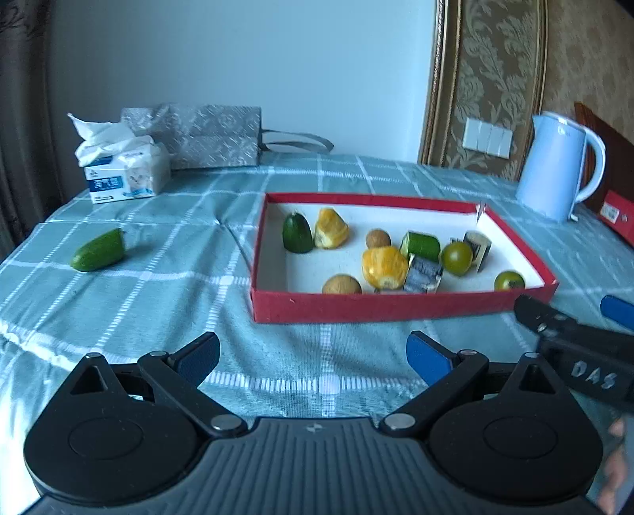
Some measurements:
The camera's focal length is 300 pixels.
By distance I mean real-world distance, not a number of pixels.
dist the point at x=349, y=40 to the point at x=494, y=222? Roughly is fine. 61 centimeters or so.
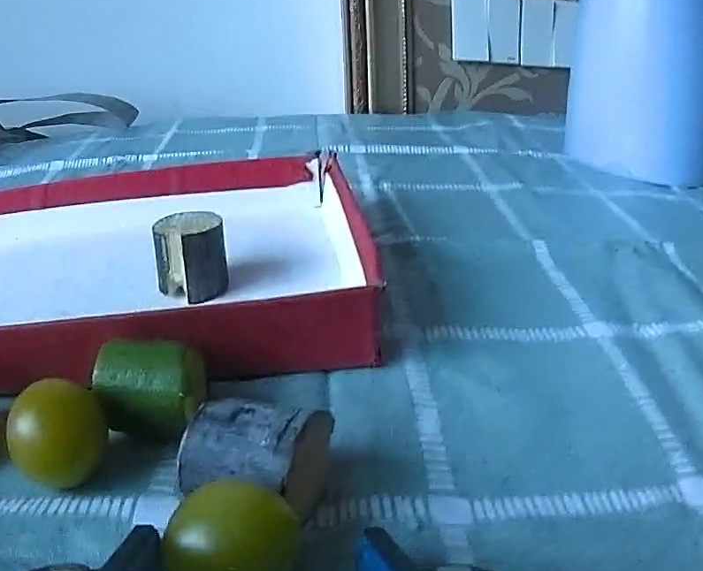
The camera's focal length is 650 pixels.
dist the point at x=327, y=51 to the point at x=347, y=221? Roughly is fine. 54 centimeters or so.
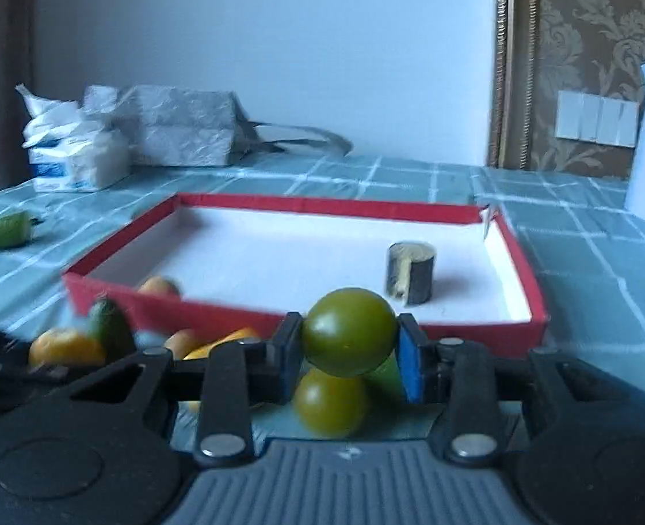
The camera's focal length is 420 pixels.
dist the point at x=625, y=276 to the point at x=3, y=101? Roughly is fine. 140 centimeters or so.
